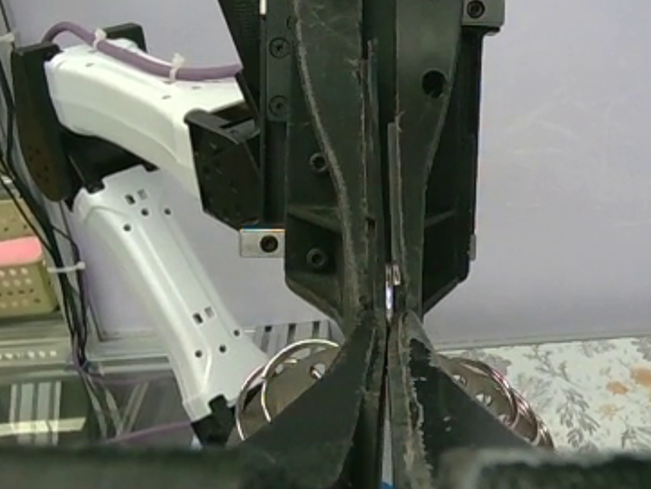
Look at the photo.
Distance of the point at (579,56) from the lens?
(a) 1.50m
(b) 0.72m
=> (b)
Give the depth of the point at (561,354) relative to the camera.
(a) 1.66m
(b) 0.78m
=> (b)
How far from the camera would you say the point at (386,316) is?
(a) 0.78m
(b) 0.14m
(c) 0.44m
(d) 0.25m
=> (b)
Which is at less depth: the point at (410,408) or the point at (211,233)?
(a) the point at (211,233)
(b) the point at (410,408)
=> (b)
